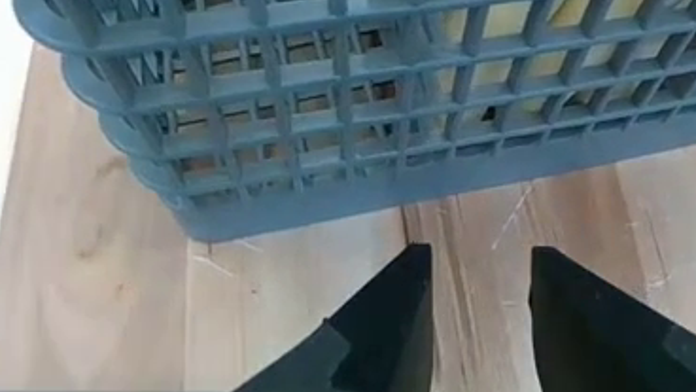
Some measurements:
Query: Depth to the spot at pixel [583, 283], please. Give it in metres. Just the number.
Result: 0.09
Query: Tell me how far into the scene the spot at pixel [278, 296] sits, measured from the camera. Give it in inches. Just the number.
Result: 6
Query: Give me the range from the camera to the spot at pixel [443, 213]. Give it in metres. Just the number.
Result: 0.16
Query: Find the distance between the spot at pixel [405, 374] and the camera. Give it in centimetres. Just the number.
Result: 7
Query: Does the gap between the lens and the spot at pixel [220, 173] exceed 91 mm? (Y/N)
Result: Y
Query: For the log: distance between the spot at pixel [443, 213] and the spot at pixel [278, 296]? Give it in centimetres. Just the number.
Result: 4
